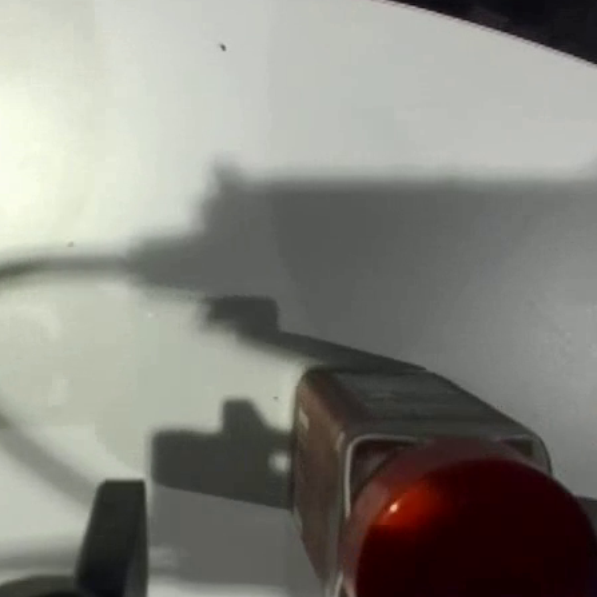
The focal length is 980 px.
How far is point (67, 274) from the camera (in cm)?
26.4
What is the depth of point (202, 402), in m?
0.272
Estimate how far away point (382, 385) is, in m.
0.245
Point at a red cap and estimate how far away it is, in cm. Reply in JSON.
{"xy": [469, 540], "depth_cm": 17.0}
